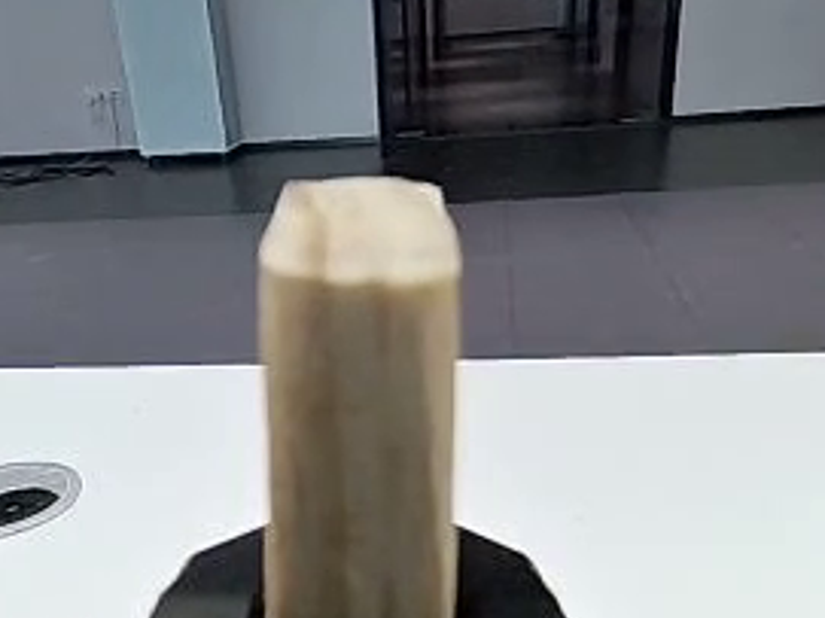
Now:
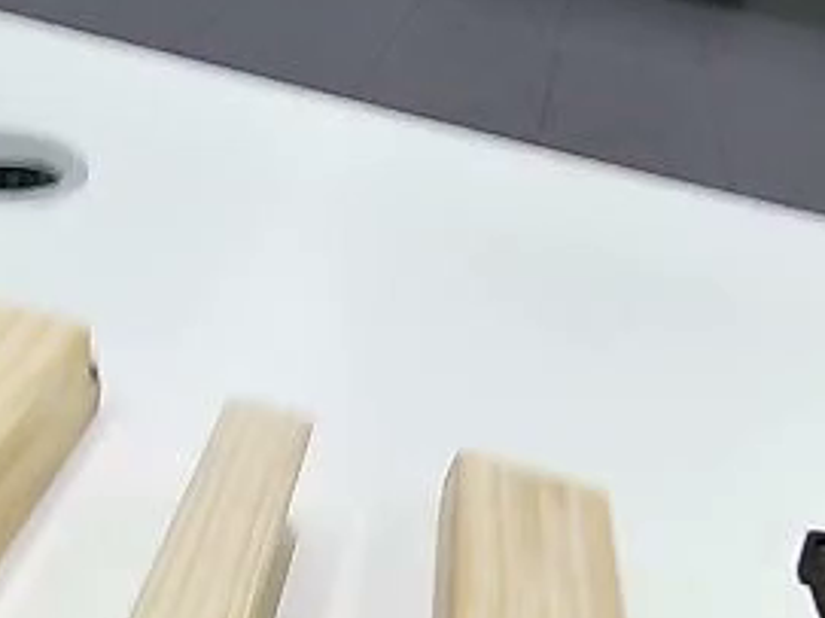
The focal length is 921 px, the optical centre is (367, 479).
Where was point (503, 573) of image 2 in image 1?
out of view
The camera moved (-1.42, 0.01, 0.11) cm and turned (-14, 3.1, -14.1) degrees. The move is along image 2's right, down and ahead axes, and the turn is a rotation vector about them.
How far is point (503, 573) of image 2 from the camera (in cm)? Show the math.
Match in image 1: out of view, so can't triangulate
Depth ≈ 18.5 cm
